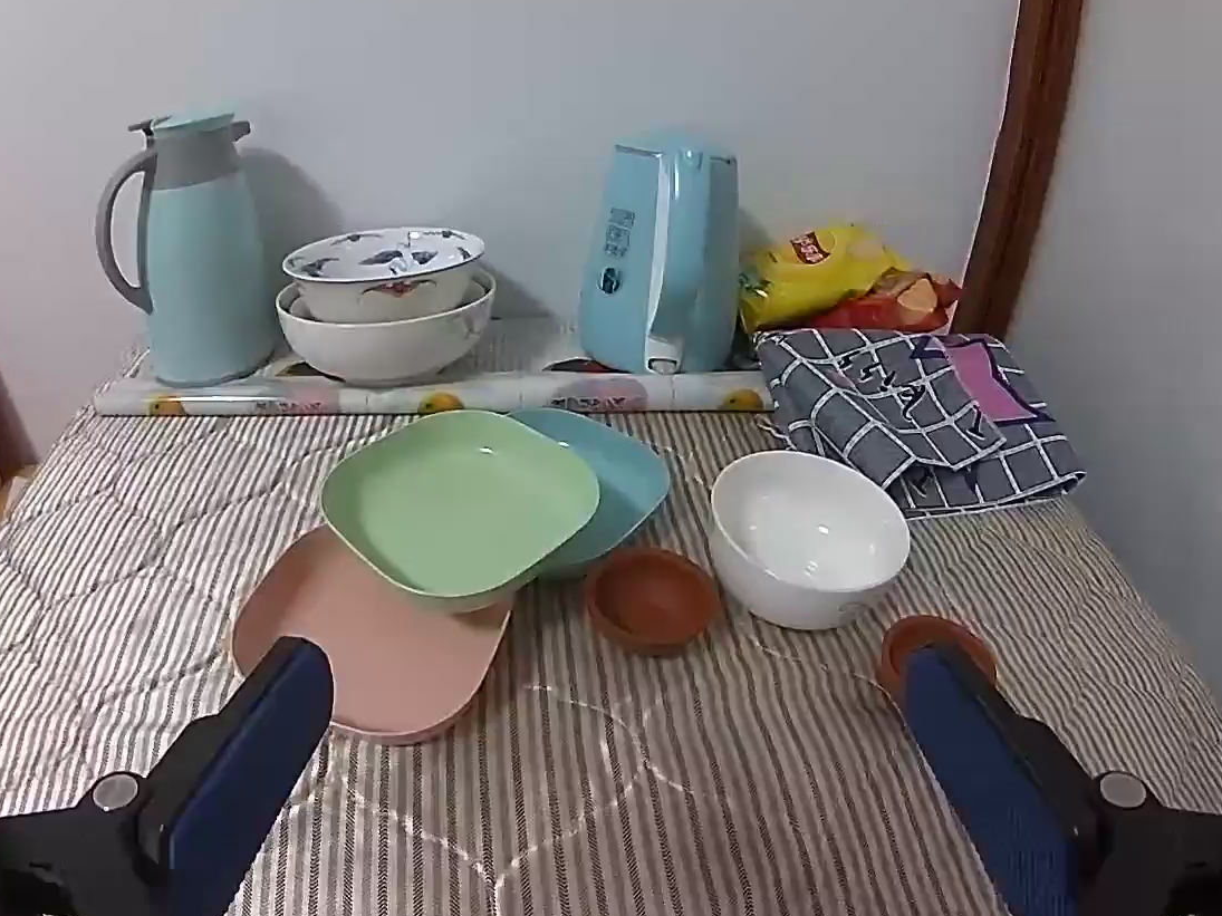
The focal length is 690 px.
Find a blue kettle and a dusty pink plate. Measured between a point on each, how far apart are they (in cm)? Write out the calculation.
Blue kettle: at (660, 279), depth ≈ 53.7 cm
Dusty pink plate: at (411, 667), depth ≈ 33.5 cm
Gap across the image ≈ 28.7 cm
Depth gap = 53.7 - 33.5 = 20.2 cm
Straight-line distance = √(gap across the image² + depth gap²) = √(28.7² + 20.2²) = 35.1 cm
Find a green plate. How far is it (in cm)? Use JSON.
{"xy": [454, 507], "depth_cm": 40.0}
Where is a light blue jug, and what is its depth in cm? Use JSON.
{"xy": [200, 285], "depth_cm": 49.7}
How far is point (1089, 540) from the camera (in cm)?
48.2
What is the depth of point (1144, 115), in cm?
47.8
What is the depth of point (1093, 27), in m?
0.512
